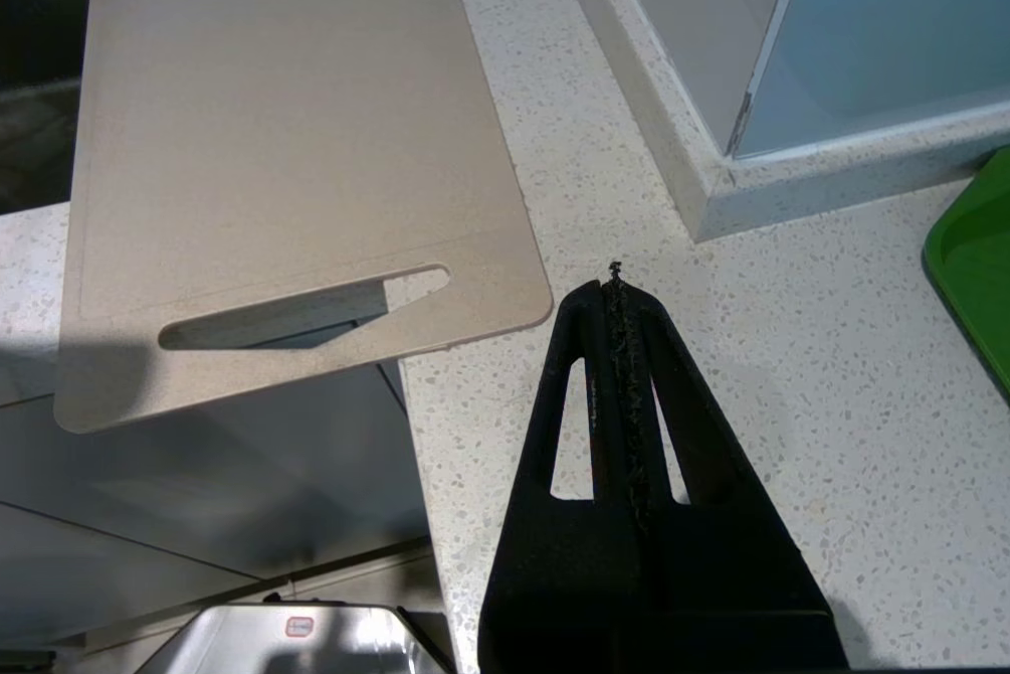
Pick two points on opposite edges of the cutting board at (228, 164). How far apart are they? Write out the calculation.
Real size ≈ 25.0 cm
Edges: (71, 202), (492, 102)
Size in pixels = √((492 - 71)² + (202 - 102)²) = 433 px
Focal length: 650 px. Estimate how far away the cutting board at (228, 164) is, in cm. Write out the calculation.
Depth = focal length × real size / size in pixels = 650 × 25.0 / 433 = 37.5 cm
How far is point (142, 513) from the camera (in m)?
0.589
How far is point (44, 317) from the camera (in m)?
0.345
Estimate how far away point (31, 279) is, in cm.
35.6
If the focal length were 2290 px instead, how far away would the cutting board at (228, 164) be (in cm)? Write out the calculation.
Depth = focal length × real size / size in pixels = 2290 × 25.0 / 433 = 132.2 cm
